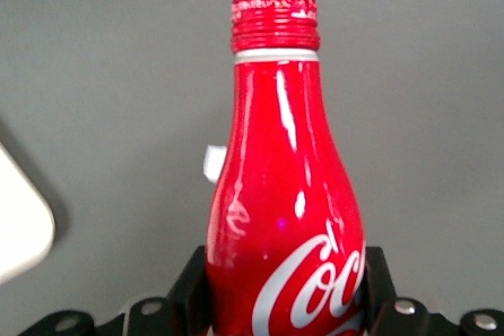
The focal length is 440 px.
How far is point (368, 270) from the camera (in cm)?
13.1
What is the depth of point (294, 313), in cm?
12.0
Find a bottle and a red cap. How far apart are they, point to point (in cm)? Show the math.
Bottle: at (285, 241), depth ~ 12.0 cm
Red cap: at (269, 16), depth ~ 12.8 cm
Offset across the image ~ 6.4 cm
Depth offset = 12.8 - 12.0 = 0.8 cm
Total distance = sqrt(offset across the image**2 + depth offset**2) = sqrt(6.4**2 + 0.8**2) = 6.4 cm
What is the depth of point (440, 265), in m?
0.44
